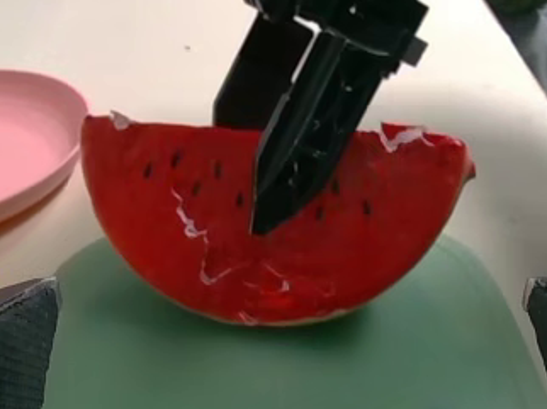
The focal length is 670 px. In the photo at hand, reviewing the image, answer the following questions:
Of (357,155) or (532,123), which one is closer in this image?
(357,155)

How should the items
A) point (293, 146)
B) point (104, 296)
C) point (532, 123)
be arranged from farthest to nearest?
point (532, 123) > point (104, 296) > point (293, 146)

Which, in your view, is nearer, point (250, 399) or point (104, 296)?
point (250, 399)

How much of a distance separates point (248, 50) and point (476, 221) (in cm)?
14.6

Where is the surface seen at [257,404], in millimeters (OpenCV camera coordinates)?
(-6, 75, 247)

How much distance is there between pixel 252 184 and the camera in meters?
0.27

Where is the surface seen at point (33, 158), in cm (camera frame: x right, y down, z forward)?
(-14.8, -2.8, 40.5)

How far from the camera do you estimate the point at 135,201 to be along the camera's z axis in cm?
27.7

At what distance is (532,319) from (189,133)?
0.19m

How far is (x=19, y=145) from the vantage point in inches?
16.58

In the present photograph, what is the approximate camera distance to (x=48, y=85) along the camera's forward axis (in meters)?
0.46

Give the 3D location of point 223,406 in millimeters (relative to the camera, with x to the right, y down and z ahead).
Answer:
(-19, 76, 248)

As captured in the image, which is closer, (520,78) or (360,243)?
(360,243)

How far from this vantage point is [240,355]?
26.9cm

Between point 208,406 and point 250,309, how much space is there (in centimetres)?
4.4

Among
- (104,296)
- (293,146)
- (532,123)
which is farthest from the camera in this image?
(532,123)

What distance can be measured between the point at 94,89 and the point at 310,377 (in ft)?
1.05

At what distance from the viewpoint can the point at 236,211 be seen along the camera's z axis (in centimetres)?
26.9

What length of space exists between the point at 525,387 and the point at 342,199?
9.9 centimetres

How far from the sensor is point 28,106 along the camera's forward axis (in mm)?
460

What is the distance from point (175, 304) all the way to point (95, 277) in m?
0.05

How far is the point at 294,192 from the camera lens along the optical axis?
250 mm

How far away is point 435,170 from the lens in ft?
0.80
